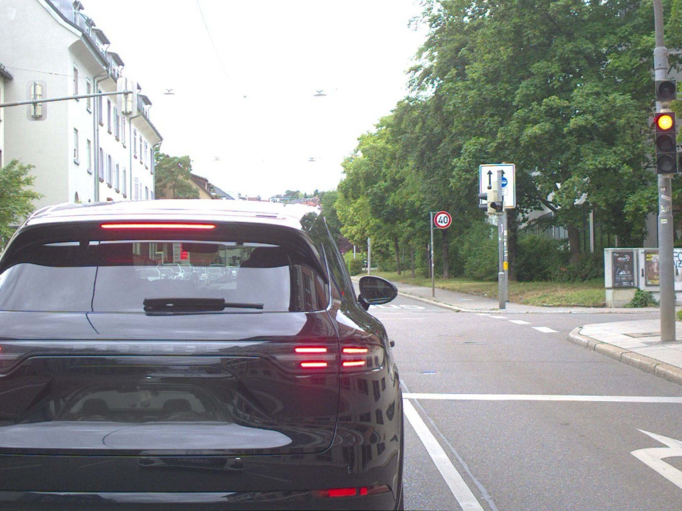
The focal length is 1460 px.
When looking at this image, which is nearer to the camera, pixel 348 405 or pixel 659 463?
pixel 348 405

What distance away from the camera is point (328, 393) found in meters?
5.51

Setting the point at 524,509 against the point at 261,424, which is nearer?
the point at 261,424

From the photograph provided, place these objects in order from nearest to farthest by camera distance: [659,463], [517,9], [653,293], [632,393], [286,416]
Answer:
[286,416] < [659,463] < [632,393] < [653,293] < [517,9]

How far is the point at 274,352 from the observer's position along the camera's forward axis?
5.34m

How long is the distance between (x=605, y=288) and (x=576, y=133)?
5.68 m

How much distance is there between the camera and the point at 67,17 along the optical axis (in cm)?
6851

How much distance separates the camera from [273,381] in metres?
5.39

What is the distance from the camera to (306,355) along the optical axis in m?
5.41

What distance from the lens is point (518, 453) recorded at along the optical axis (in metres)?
10.5

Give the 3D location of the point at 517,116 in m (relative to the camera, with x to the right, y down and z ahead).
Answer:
(5.31, -4.16, 44.04)

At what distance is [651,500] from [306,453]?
3.90m

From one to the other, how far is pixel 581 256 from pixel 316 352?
49626 millimetres

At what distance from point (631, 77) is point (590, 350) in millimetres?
23764

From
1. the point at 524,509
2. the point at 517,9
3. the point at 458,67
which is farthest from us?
the point at 458,67

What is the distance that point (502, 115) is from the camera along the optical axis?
144ft

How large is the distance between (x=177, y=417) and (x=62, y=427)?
414 mm

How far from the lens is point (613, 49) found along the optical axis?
42.2 meters

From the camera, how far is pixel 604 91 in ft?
134

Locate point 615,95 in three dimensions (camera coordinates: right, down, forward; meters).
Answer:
(7.72, -4.47, 41.23)

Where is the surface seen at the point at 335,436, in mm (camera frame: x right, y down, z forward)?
(-21, 656, 5339)

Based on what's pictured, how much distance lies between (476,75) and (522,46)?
8.72 m
